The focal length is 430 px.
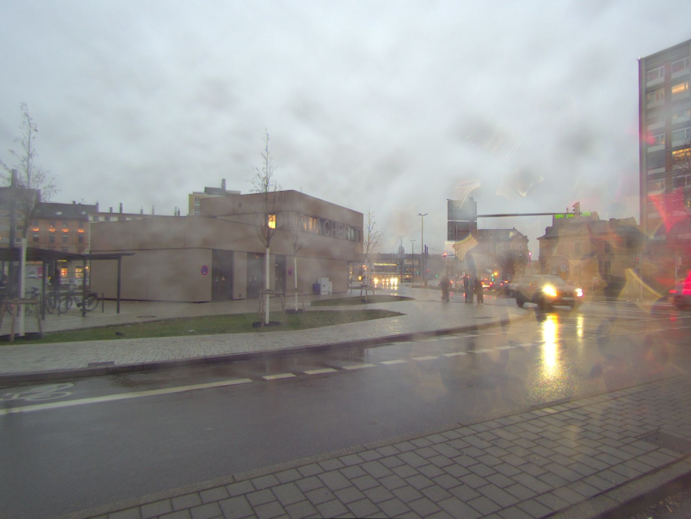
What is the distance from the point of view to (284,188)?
104 feet

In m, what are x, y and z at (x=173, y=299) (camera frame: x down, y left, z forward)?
(2.07, 9.37, 23.46)

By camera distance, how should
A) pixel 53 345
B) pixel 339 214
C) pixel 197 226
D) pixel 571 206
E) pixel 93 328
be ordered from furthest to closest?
pixel 339 214 > pixel 571 206 > pixel 197 226 > pixel 93 328 > pixel 53 345

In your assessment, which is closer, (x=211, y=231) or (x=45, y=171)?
(x=45, y=171)

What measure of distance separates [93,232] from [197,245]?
8.50 metres

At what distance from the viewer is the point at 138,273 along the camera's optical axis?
2508 centimetres

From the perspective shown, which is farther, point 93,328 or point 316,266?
point 316,266

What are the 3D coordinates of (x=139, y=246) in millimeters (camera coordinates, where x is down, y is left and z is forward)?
(-731, 11961, 25055)

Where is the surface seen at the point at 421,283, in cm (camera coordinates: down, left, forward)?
(383, -1288, 7179)

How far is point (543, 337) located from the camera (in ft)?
31.2

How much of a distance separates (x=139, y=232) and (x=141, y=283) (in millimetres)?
2811

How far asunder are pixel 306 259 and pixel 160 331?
21808mm

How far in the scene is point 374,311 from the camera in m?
17.5

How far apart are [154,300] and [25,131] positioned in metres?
14.2

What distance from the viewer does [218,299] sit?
23.6 m

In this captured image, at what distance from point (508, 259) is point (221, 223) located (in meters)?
61.6

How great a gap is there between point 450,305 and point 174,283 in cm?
1491

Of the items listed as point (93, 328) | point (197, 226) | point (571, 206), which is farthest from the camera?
point (571, 206)

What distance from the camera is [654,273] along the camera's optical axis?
194 ft

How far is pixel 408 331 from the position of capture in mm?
10546

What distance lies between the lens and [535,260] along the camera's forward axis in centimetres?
5925

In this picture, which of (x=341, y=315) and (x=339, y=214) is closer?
(x=341, y=315)

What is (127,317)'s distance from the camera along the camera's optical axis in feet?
53.0
